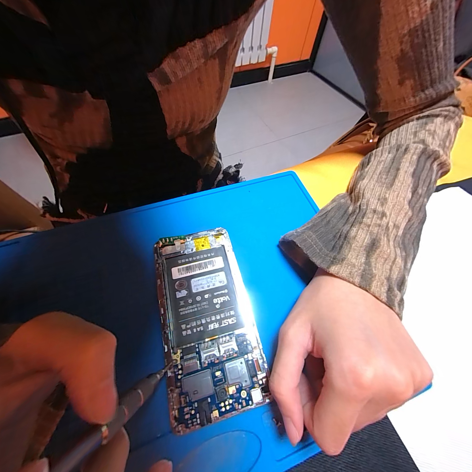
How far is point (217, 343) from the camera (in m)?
0.161
